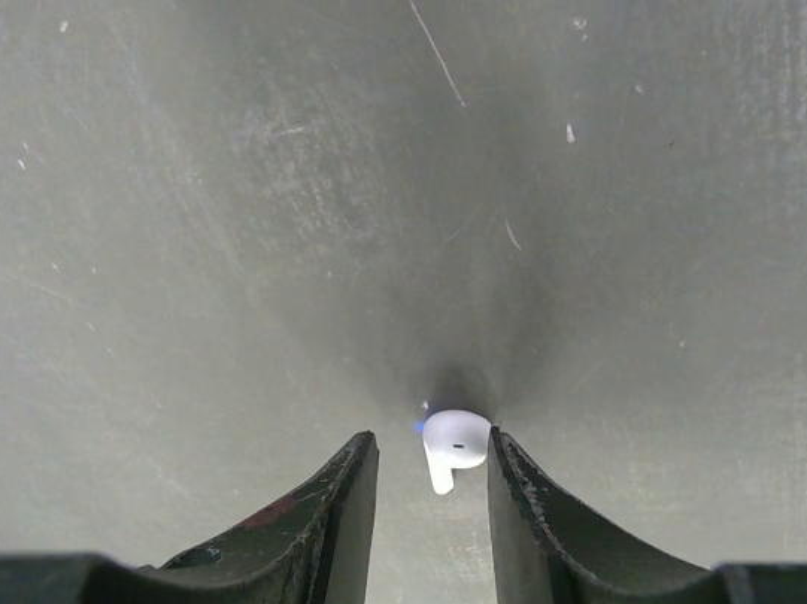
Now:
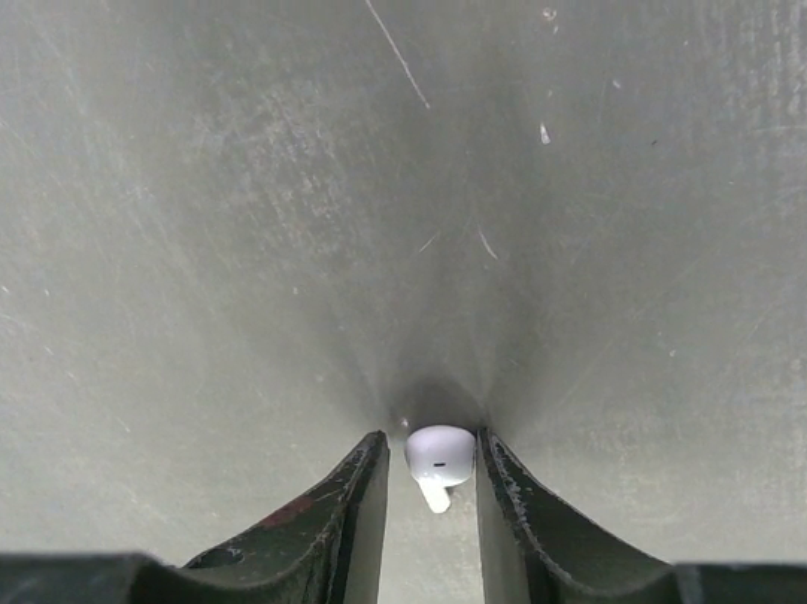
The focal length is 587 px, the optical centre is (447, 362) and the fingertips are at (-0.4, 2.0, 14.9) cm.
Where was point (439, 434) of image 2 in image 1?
[457, 417]
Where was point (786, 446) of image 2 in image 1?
[788, 438]
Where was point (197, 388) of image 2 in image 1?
[228, 366]
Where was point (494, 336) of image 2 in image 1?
[514, 323]
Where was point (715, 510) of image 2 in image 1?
[718, 500]
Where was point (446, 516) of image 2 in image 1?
[459, 499]
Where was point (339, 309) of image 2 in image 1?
[369, 293]
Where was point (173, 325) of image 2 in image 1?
[210, 305]
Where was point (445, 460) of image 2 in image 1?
[463, 442]
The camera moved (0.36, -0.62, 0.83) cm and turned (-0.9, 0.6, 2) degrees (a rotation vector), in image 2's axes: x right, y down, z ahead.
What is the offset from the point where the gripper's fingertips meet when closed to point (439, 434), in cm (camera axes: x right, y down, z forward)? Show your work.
In image 1: (457, 417)
Lens distortion: small
Without the rotation = (457, 417) rotated by (0.9, -0.6, -2) degrees = (453, 407)
Disparity in y = 407 − 434 = -27 px
Pixels from centre = 407 − 362 = 45 px
Depth = (focal length × move down − pixels from centre × move ahead) / disparity = (587 × (-0.62) − 45 × 0.83) / (-27) = (-363.94 − 37.35) / (-27) = -401.29 / (-27) = 14.9 cm
Right of the camera = (x − centre x) × depth / focal length = (439 − 447) × 14.9 / 587 = -0.2 cm
Down from the camera = (y − centre y) × depth / focal length = (434 − 362) × 14.9 / 587 = 1.8 cm
From the fingertips = (right, down, depth) − fingertips = (-0.2, 1.8, 14.9) − (-0.4, 2.0, 14.9) = (0.2, -0.2, 0.0) cm
If I closed now, would that point be between the fingertips? yes
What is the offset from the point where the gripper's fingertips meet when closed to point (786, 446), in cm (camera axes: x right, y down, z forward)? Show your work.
In image 1: (788, 438)
Lens distortion: small
Without the rotation = (788, 438) rotated by (0.9, -0.6, -2) degrees = (782, 416)
Disparity in y = 416 − 446 = -30 px
Pixels from centre = 416 − 362 = 54 px
Depth = (focal length × move down − pixels from centre × move ahead) / disparity = (587 × (-0.62) − 54 × 0.83) / (-30) = (-363.94 − 44.82) / (-30) = -408.76 / (-30) = 13.6 cm
Right of the camera ≈ 8.0 cm
Down from the camera ≈ 2.0 cm
From the fingertips = (right, down, depth) − fingertips = (8.0, 2.0, 13.6) − (-0.4, 2.0, 14.9) = (8.4, 0.0, -1.3) cm
If I closed now, would that point be between the fingertips? no
